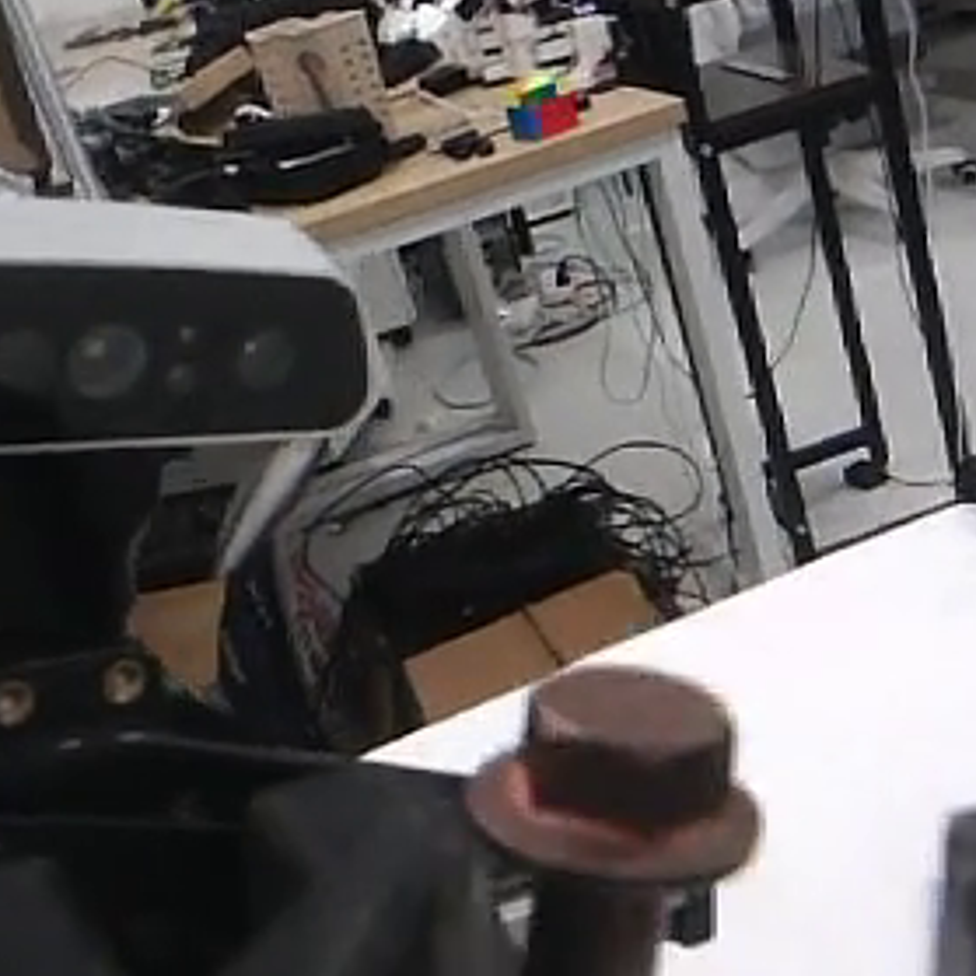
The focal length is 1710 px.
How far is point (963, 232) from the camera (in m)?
3.521
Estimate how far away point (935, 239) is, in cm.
353.9
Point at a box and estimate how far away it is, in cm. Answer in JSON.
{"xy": [606, 610], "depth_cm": 201.4}
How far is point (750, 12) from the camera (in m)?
2.270
